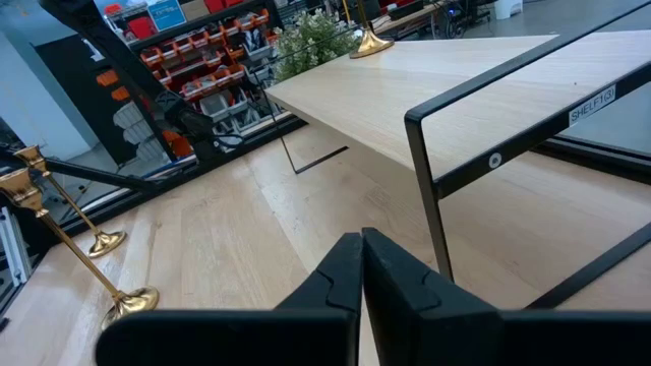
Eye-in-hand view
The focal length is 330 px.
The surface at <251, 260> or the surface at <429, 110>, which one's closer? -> The nearer one is the surface at <429, 110>.
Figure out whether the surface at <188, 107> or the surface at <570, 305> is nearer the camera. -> The surface at <570, 305> is closest.
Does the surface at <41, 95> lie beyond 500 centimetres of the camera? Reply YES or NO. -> NO.
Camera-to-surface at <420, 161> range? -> Somewhere near 13.3 centimetres.
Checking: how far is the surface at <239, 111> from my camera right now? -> About 246.7 centimetres.
